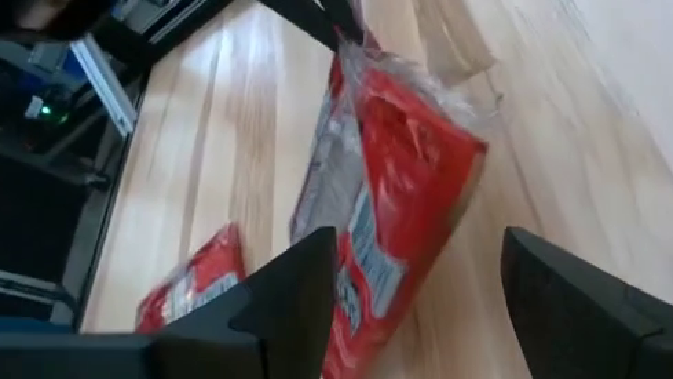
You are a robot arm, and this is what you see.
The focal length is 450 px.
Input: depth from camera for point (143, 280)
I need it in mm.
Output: ~377mm.
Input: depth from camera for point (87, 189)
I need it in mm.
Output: ~2607mm.
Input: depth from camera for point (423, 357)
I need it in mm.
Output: ~189mm.
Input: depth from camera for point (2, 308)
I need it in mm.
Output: ~2034mm.
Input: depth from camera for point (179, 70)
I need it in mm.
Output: ~521mm.
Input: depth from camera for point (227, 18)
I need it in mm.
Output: ~499mm.
